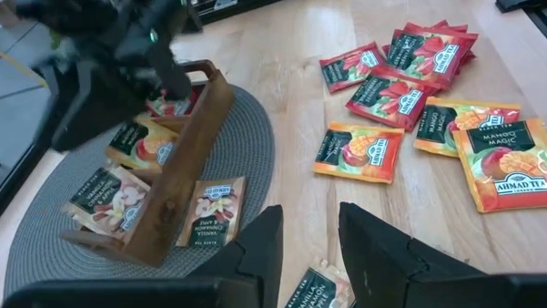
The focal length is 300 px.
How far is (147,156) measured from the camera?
1.124 feet

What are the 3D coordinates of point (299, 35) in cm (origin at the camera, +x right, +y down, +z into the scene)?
(4.2, -18.4, 46.3)

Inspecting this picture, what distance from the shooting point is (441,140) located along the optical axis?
260 millimetres

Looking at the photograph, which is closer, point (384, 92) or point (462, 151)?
point (462, 151)

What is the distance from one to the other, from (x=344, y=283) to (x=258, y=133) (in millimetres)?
199

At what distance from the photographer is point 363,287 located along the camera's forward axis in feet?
0.26

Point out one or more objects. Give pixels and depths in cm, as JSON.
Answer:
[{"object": "tea", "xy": [510, 164], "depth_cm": 22.4}, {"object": "tray", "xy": [174, 161], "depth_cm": 31.5}]

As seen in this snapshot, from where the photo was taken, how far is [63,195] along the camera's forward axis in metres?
0.43

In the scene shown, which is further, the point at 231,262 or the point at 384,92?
the point at 384,92

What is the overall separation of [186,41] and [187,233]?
0.44 meters

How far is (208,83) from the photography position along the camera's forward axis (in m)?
0.38

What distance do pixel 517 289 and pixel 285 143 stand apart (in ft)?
0.99

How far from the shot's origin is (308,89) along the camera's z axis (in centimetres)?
37.6

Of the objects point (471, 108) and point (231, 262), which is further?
point (471, 108)

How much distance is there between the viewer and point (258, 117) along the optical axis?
377 millimetres

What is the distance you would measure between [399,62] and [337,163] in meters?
0.14

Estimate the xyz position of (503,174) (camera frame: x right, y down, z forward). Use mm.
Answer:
(179, 16, 222)

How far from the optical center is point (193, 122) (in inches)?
13.40
